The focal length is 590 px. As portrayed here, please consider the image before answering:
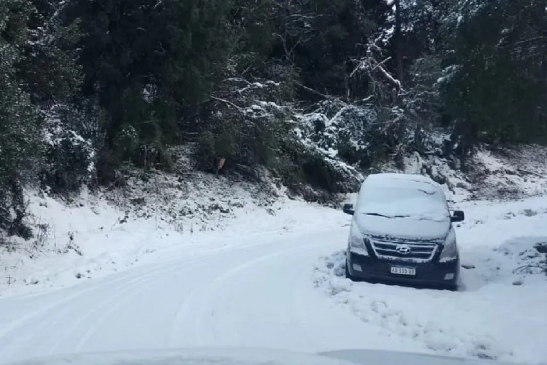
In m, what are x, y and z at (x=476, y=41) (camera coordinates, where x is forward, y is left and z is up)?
(12.41, -4.24, 2.96)

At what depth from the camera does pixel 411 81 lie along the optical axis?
30.4 metres

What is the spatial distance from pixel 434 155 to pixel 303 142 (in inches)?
443

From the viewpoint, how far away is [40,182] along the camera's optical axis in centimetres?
1587

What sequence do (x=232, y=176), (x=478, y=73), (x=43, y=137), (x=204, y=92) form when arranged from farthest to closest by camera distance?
1. (x=232, y=176)
2. (x=204, y=92)
3. (x=43, y=137)
4. (x=478, y=73)

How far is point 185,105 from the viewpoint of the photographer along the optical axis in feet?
67.7

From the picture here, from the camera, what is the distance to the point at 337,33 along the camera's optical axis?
2741 centimetres

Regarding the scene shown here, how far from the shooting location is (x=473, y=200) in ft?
94.3

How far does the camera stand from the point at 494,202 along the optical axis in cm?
2798

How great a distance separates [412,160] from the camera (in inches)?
1239

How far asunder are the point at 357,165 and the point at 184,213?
425 inches

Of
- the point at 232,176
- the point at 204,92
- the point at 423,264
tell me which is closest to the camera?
the point at 423,264

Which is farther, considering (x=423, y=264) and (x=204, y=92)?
(x=204, y=92)

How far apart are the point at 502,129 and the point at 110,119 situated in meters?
10.9

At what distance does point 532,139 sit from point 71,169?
39.4 ft

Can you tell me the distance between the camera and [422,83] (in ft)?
94.3

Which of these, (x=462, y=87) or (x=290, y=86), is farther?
(x=290, y=86)

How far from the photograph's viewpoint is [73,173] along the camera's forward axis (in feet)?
55.0

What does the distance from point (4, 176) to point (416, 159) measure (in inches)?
947

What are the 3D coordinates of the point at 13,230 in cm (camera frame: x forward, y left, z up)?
(1306, 573, -106)

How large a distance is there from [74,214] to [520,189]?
25.2m

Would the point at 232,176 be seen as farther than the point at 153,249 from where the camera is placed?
Yes

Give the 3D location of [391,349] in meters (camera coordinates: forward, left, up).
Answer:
(7.05, -1.40, -1.99)
